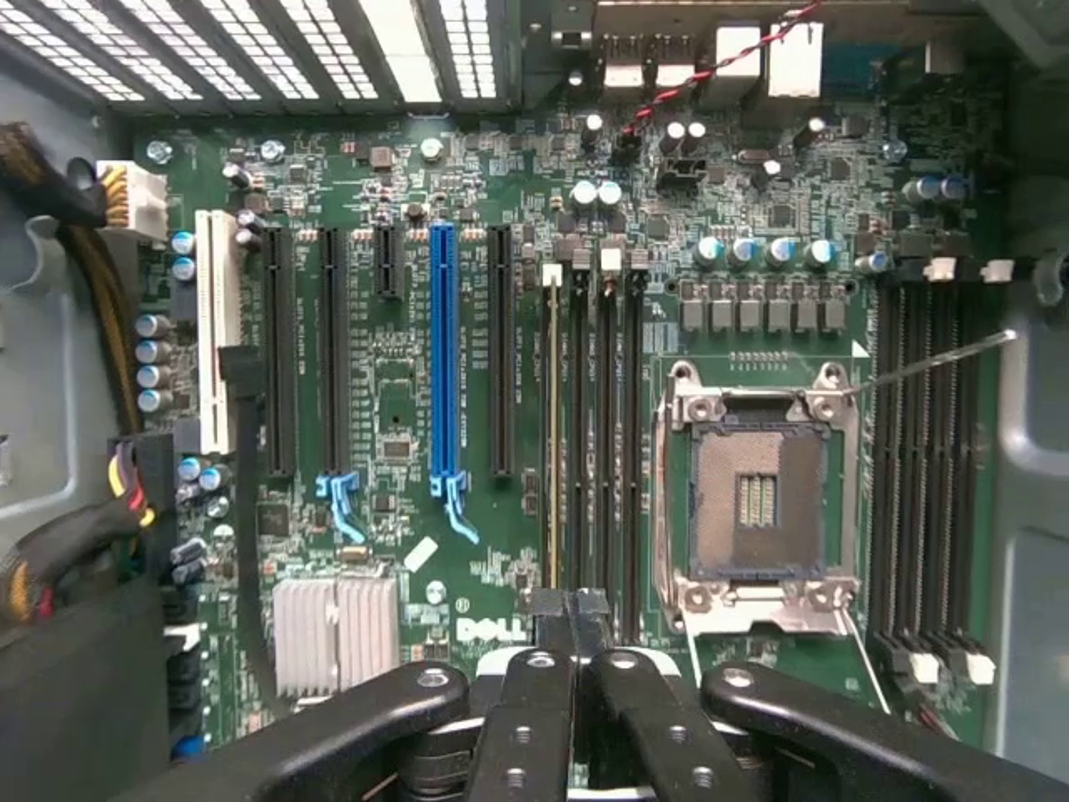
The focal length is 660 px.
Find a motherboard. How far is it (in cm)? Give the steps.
Pixel: (562, 346)
Opposite edges: (142, 406), (994, 406)
Size in pixels = 994 − 142 = 852 px
True size ≈ 31.7 cm
Depth = focal length × true size ÷ size in pixels = 660 × 31.7 ÷ 852 = 24.6 cm
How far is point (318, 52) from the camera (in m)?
0.194
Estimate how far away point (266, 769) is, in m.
0.077
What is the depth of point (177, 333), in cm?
24.4
